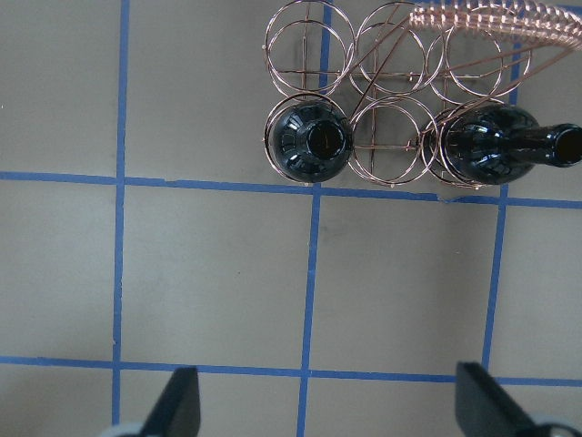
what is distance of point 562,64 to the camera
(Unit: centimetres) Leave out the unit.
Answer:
51
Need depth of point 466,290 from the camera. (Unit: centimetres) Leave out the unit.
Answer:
54
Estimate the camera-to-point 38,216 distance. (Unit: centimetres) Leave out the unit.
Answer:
52
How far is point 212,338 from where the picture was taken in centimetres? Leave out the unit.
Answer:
54
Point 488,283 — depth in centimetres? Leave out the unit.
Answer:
54
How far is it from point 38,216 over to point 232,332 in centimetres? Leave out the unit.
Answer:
28
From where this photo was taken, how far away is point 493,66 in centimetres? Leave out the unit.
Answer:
51
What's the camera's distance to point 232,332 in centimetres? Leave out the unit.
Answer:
54
